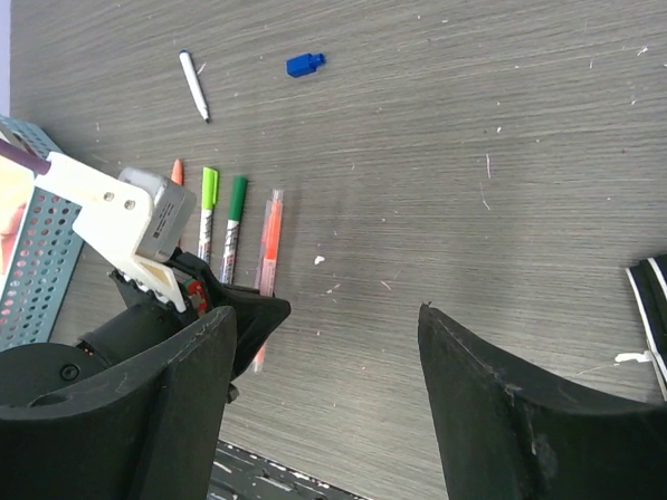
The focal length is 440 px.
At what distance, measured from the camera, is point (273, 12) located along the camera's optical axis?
0.399m

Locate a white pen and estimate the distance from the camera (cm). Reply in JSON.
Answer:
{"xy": [193, 85], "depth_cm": 44.4}

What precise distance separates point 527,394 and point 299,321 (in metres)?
0.320

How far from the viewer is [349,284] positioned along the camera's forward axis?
358 mm

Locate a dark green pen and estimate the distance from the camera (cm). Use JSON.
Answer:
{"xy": [235, 215], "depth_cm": 41.2}

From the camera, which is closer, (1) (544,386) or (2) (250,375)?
(1) (544,386)

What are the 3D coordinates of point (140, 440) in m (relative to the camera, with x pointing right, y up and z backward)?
(-0.034, -0.033, -0.075)

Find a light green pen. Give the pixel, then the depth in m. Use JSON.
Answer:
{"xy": [208, 201], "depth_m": 0.431}

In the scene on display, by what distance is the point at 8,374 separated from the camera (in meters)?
0.154

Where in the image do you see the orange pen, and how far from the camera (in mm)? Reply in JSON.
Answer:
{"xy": [270, 234], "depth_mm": 390}

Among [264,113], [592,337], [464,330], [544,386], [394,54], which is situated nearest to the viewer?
[544,386]

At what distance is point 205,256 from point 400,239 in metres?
0.206

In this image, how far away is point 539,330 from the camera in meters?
0.284

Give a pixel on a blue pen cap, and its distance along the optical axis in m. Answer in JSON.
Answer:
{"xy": [305, 65], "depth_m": 0.367}

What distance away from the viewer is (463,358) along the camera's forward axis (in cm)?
9.7

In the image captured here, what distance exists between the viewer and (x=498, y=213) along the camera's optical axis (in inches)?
11.73

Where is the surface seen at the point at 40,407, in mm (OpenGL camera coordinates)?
(-43, -23, -63)

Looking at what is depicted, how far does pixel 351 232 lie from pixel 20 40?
636mm

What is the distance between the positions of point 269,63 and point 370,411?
1.039 ft

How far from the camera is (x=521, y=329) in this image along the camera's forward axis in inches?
11.41

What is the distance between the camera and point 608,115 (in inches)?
10.43

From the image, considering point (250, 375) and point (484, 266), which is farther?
point (250, 375)
